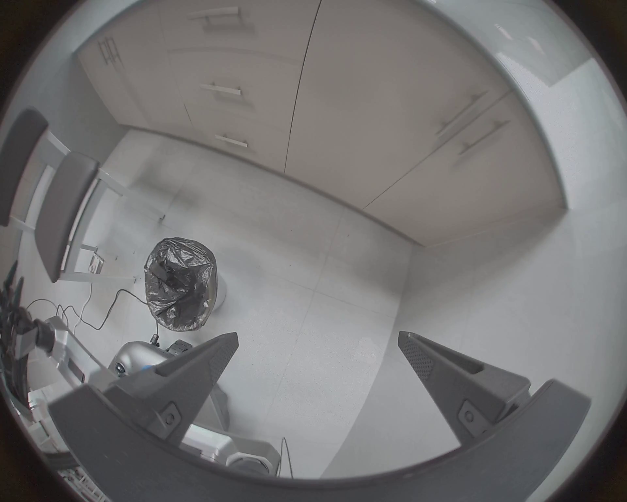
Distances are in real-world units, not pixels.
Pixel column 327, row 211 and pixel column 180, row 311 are 722 millimeters apart.
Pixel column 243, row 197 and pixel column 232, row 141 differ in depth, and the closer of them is pixel column 232, row 141.
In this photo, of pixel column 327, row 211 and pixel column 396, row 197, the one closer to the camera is pixel column 396, row 197.
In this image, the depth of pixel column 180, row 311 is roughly 400 millimeters.
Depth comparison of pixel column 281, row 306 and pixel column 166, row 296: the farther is pixel column 281, row 306.
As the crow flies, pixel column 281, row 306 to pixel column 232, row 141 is 698 millimeters.
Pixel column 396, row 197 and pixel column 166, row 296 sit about 814 millimeters from each other.
